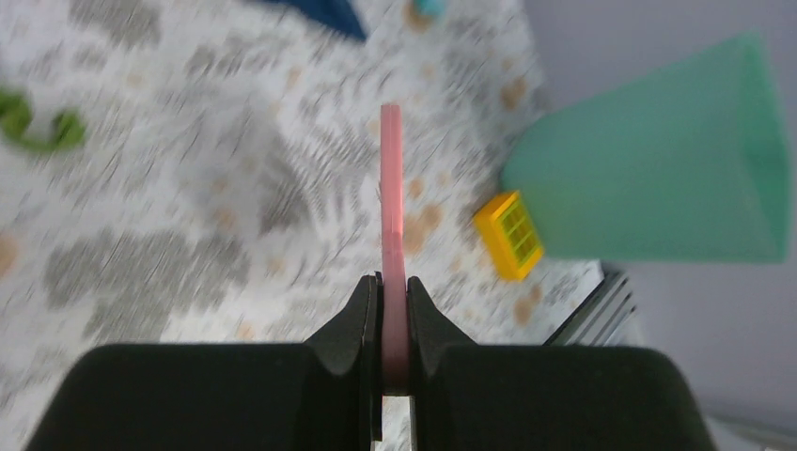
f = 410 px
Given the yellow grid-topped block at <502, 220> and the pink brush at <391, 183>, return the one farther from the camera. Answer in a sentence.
I think the yellow grid-topped block.
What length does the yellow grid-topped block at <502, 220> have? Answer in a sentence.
I'd say 4.1 inches.
